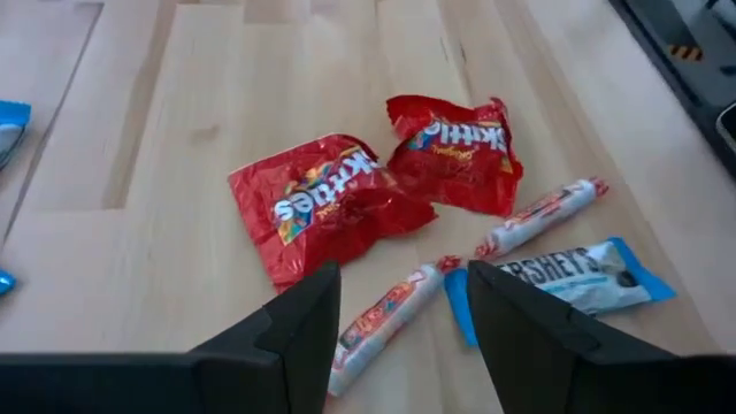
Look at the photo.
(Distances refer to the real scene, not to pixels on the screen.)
Quick check: how far is the point at (x=137, y=265) from the point at (x=101, y=314)? Tell me briefly.
Close to 0.02 m.
Relative to the camera, is the point at (x=235, y=86) nearer than the pinkish stick seen at (x=385, y=316)? Return a boolean.
false
In this picture, how far from the camera is the point at (x=137, y=265)? Tell me briefly.
It's roughly 0.15 m from the lens.
Depth of the point at (x=16, y=160) from the viewer? Tell me briefly.
Somewhere near 0.17 m.
If I'm looking through this camera, how far away is the point at (x=101, y=314)? Tell me briefly.
Looks like 0.14 m.
what depth is the point at (x=200, y=217) at
Tell me briefly.
About 0.17 m from the camera.
Would you say the point at (x=485, y=278) is behind the point at (x=300, y=215), depth-wise, from the camera's view? Return a boolean.
false
